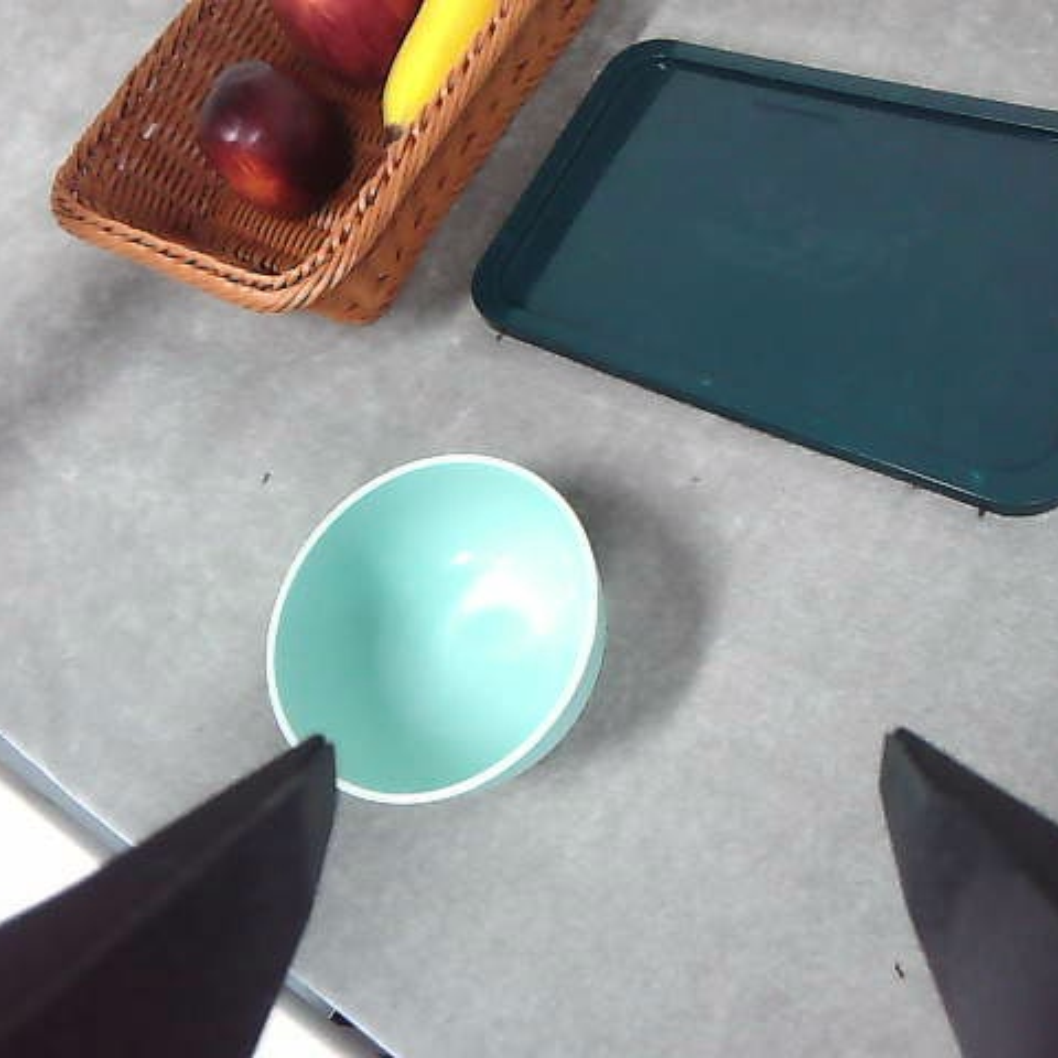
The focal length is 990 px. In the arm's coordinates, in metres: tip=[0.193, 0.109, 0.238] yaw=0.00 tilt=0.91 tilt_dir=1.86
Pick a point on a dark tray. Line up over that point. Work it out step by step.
Dark tray: pixel (911, 281)
Where the gripper would land: (845, 939)
Error right in the image ≈ 0.049 m
Error up in the image ≈ 0.232 m
Image right, in the arm's axes = (cos(yaw), sin(yaw)) = (cos(0.00), sin(0.00)) = (1.000, 0.000)
Image up, in the arm's axes = (-sin(yaw), cos(yaw)) = (0.000, 1.000)
Move = error right · image right + error up · image up = 0.049 · (1.000, 0.000) + 0.232 · (0.000, 1.000) = (0.049, 0.232) m
Target = tip + move = (0.193, 0.109) + (0.049, 0.232) = (0.242, 0.341) m
Distance to move = √(0.049² + 0.232²) = 0.237 m
Lined up to begin with (within 0.02 m)? 0.237 ≥ 0.02, so no
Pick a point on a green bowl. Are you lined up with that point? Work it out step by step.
Green bowl: pixel (437, 633)
Where the gripper would land: (845, 939)
Error right in the image ≈ -0.139 m
Error up in the image ≈ 0.107 m
Image right, in the arm's axes = (cos(yaw), sin(yaw)) = (cos(0.00), sin(0.00)) = (1.000, 0.000)
Image up, in the arm's axes = (-sin(yaw), cos(yaw)) = (0.000, 1.000)
Move = error right · image right + error up · image up = -0.139 · (1.000, 0.000) + 0.107 · (0.000, 1.000) = (-0.139, 0.107) m
Target = tip + move = (0.193, 0.109) + (-0.139, 0.107) = (0.054, 0.216) m
Distance to move = √((-0.139)² + 0.107²) = 0.175 m
Lined up (within 0.02 m)? 0.175 ≥ 0.02, so no
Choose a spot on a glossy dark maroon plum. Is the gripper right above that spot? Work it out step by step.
Glossy dark maroon plum: pixel (274, 142)
Where the gripper would land: (845, 939)
Error right in the image ≈ -0.217 m
Error up in the image ≈ 0.338 m
Image right, in the arm's axes = (cos(yaw), sin(yaw)) = (cos(0.00), sin(0.00)) = (1.000, 0.000)
Image up, in the arm's axes = (-sin(yaw), cos(yaw)) = (0.000, 1.000)
Move = error right · image right + error up · image up = -0.217 · (1.000, 0.000) + 0.338 · (0.000, 1.000) = (-0.217, 0.338) m
Target = tip + move = (0.193, 0.109) + (-0.217, 0.338) = (-0.024, 0.447) m
Distance to move = √((-0.217)² + 0.338²) = 0.402 m
Lined up (within 0.02 m)? 0.402 ≥ 0.02, so no
